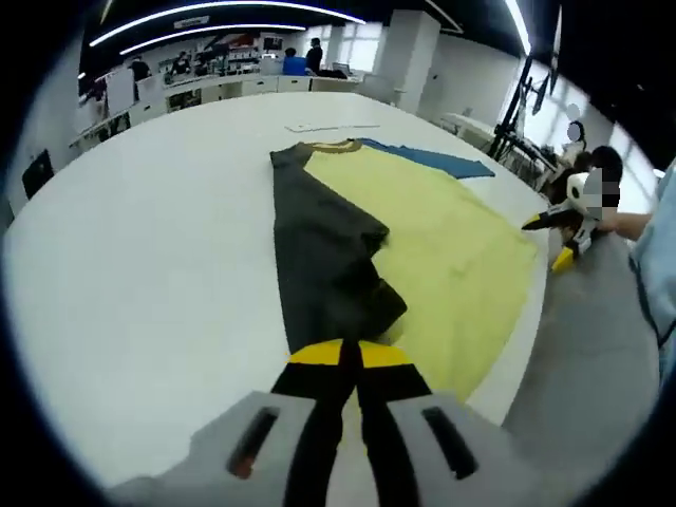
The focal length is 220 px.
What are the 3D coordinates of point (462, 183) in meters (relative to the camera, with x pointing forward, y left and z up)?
(0.396, -0.232, 0.134)

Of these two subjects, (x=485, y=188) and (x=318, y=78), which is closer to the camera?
(x=485, y=188)

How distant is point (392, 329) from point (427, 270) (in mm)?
84

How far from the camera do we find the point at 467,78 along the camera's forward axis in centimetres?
306.8

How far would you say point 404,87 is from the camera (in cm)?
321.3

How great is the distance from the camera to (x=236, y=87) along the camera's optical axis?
166.1 centimetres

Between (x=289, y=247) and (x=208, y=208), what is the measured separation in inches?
5.28

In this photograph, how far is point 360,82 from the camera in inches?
93.52

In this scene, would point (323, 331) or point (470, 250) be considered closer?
point (323, 331)

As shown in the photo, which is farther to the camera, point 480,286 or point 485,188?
point 485,188

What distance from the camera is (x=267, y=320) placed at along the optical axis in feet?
0.541

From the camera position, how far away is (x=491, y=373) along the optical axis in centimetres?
15.8

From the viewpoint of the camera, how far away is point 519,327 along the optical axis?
0.657ft

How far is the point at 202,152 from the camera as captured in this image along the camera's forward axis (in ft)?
1.107

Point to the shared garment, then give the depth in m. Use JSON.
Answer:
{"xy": [423, 232], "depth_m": 0.274}

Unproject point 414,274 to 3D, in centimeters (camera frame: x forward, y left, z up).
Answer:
(22.4, -7.0, -2.6)

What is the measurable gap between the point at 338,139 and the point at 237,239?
33.4 centimetres

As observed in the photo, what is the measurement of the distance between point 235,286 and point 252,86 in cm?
237.5
